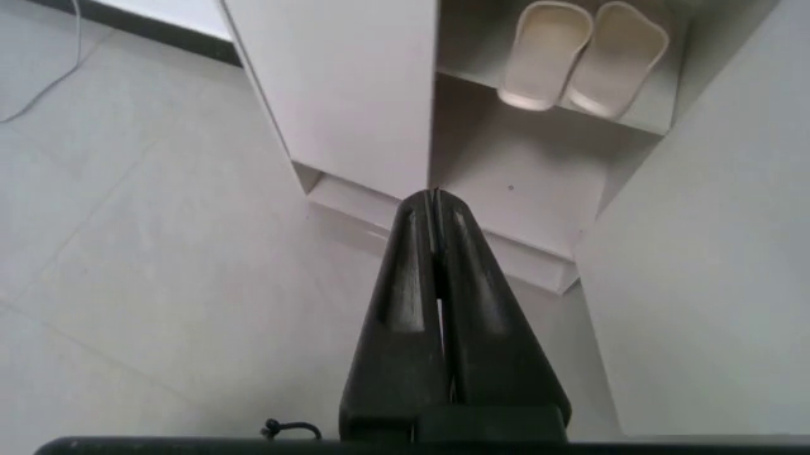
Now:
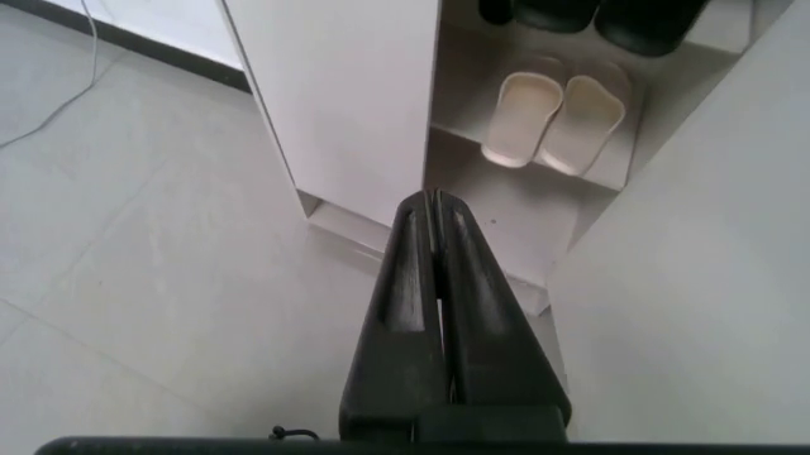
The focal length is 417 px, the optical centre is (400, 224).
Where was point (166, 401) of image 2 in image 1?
[157, 396]
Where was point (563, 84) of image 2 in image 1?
[593, 12]
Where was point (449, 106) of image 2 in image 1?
[459, 49]
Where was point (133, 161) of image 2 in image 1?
[120, 143]
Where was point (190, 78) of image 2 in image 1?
[179, 55]
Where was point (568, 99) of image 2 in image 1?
[600, 29]
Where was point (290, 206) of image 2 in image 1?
[287, 183]
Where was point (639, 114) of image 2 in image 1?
[683, 49]
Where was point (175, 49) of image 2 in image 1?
[162, 24]
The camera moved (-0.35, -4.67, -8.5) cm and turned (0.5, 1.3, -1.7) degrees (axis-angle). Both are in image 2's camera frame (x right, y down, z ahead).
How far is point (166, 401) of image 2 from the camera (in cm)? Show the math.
Same point in image 1: (157, 396)
Lens distortion: small
With the camera's turn undone = (157, 396) rotated by (-0.5, -1.3, 1.7) degrees = (138, 395)
Disparity in x = 138 - 166 = -28 px
Pixels from centre = 138 - 400 = -262 px
Depth = (focal length * move right - pixels from centre * move ahead) / disparity = (417 * (-0.35) - (-262) * (-8.5)) / (-28) = (-145.95 - 2227) / (-28) = -2372.95 / (-28) = 84.7 cm
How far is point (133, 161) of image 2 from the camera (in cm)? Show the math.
Same point in image 1: (120, 143)
Lens distortion: small
With the camera's turn undone = (120, 143) rotated by (-0.5, -1.3, 1.7) degrees = (109, 137)
Disparity in x = 109 - 133 = -24 px
Pixels from centre = 109 - 400 = -291 px
Depth = (focal length * move right - pixels from centre * move ahead) / disparity = (417 * (-0.35) - (-291) * (-8.5)) / (-24) = (-145.95 - 2473.5) / (-24) = -2619.45 / (-24) = 109.1 cm
